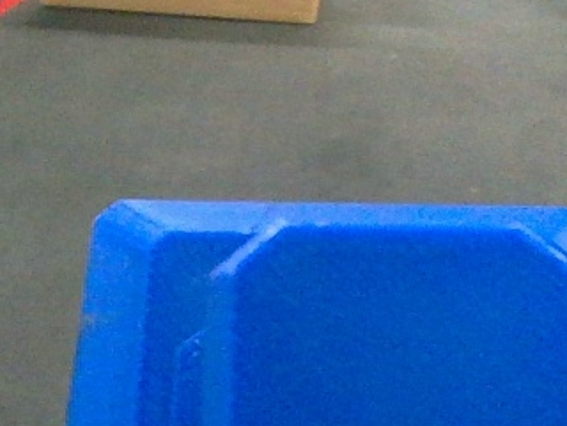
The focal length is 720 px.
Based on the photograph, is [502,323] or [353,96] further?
[353,96]

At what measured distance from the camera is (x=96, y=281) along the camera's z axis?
70mm

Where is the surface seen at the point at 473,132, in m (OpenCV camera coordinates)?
(0.213, -0.090, 0.816)

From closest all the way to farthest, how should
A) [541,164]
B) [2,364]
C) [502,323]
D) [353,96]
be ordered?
[502,323]
[2,364]
[541,164]
[353,96]

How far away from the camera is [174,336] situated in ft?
0.227

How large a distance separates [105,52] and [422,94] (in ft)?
1.444

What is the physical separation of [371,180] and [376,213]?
0.632m

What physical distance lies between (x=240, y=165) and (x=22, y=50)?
466 millimetres

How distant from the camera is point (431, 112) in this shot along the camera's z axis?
86.4cm

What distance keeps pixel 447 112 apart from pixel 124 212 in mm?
826

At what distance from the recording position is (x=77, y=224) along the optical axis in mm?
596

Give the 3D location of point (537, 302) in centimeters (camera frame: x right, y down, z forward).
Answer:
(2.3, 0.8, 6.6)

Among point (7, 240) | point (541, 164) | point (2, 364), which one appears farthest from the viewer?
point (541, 164)

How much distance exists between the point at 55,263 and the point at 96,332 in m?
0.504

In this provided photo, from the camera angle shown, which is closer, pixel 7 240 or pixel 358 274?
pixel 358 274

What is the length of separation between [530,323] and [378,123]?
768 millimetres

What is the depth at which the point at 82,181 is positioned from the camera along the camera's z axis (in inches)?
26.21

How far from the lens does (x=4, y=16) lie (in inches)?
44.30

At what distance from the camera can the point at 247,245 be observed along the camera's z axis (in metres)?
0.067

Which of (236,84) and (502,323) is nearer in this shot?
(502,323)

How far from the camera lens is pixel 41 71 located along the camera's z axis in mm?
916

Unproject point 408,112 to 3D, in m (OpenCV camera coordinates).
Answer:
(0.147, -0.118, 0.860)

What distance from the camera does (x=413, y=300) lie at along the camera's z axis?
0.215 ft
